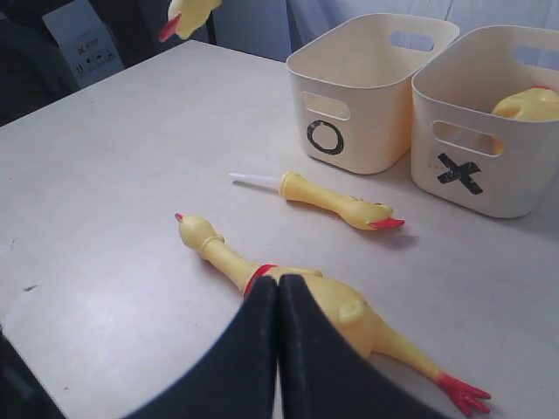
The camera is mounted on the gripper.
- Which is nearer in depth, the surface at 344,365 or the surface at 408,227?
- The surface at 344,365 is the nearer one.
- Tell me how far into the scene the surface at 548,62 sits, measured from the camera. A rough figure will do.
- Looks like 615 millimeters.
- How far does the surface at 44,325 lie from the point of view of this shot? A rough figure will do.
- I'd estimate 483 millimeters.
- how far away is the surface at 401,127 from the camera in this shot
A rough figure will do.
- Approximately 572 millimeters.
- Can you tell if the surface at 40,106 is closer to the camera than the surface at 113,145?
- no
